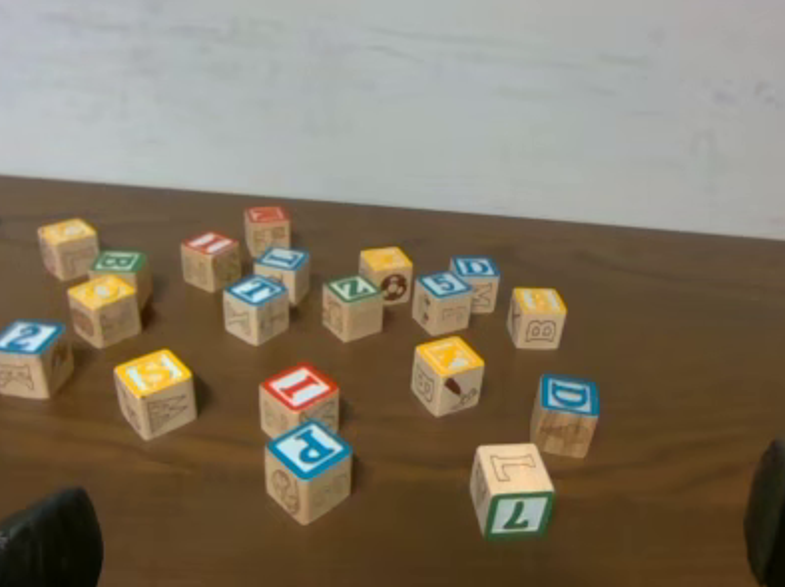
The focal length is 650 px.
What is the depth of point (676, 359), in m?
0.447
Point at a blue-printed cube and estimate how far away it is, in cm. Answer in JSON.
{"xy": [568, 400], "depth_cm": 34.3}
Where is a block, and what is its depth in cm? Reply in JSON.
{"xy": [307, 452], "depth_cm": 29.2}
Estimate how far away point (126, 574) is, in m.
0.267
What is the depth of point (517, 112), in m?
0.583
